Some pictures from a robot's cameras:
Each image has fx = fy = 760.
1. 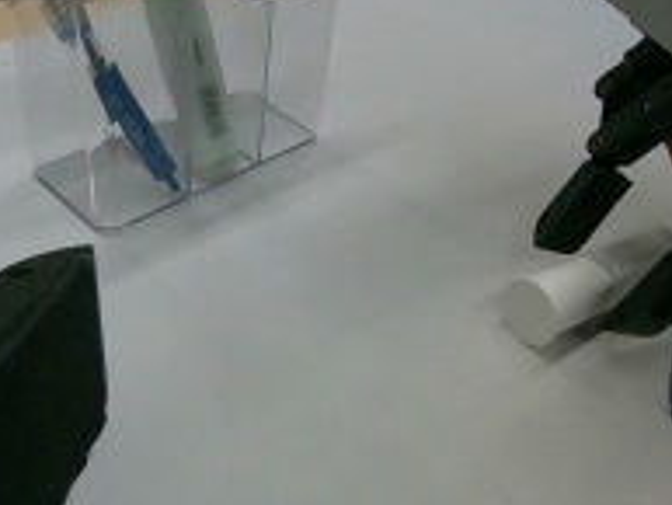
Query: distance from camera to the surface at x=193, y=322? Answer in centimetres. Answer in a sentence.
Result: The distance between the lens and the surface at x=193, y=322 is 27.5 cm.
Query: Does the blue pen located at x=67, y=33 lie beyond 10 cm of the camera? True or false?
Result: True
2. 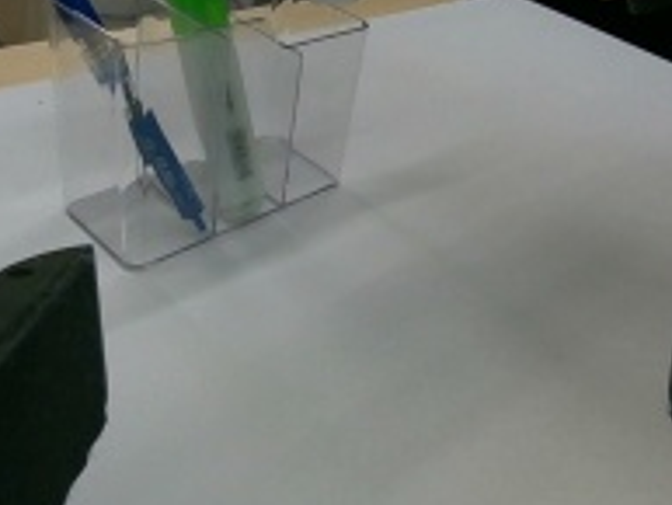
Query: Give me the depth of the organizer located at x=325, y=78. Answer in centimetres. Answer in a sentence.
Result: Judging by eye, the organizer located at x=325, y=78 is 33.4 cm from the camera.
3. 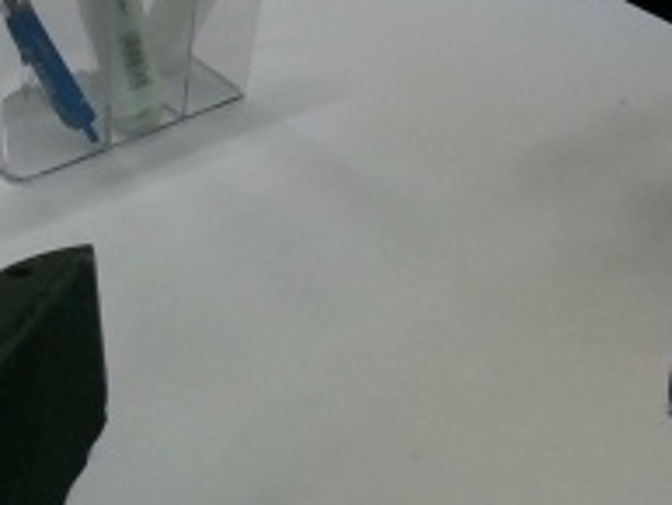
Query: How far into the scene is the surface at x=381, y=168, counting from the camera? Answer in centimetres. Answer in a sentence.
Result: Judging by eye, the surface at x=381, y=168 is 35.0 cm from the camera.
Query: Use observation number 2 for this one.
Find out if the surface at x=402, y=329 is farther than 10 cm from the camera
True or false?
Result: True
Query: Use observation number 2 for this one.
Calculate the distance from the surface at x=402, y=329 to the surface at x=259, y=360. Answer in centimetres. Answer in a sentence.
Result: The distance of the surface at x=402, y=329 from the surface at x=259, y=360 is about 6.2 cm.
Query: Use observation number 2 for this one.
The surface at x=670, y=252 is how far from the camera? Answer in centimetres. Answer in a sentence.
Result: Measured from the camera, the surface at x=670, y=252 is 38.4 cm away.
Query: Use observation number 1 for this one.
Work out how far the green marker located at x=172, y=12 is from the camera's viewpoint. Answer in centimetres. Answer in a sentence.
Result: The photo places the green marker located at x=172, y=12 at a depth of 26.7 cm.
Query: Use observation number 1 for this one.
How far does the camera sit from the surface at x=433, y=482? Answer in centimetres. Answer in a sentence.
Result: The depth of the surface at x=433, y=482 is 23.7 cm.
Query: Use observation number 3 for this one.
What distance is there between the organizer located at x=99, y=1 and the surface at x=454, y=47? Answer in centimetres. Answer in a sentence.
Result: Going straight from the organizer located at x=99, y=1 to the surface at x=454, y=47 covers 25.2 cm.
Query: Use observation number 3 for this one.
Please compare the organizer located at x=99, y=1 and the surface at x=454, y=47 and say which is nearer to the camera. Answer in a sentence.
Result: Out of the organizer located at x=99, y=1 and the surface at x=454, y=47, closest to the camera is the organizer located at x=99, y=1.
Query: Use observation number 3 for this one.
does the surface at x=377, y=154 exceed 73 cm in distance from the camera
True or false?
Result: False
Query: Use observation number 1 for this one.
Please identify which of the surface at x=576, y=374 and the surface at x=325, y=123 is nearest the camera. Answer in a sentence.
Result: Of the surface at x=576, y=374 and the surface at x=325, y=123, the lower depth value goes to the surface at x=576, y=374.
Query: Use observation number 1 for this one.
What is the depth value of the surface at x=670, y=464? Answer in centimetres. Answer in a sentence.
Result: The z-distance from the camera to the surface at x=670, y=464 is 25.3 cm.
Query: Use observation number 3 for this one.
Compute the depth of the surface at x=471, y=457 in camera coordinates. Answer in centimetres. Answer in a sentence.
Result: The estimated depth of the surface at x=471, y=457 from the camera is 24.1 cm.
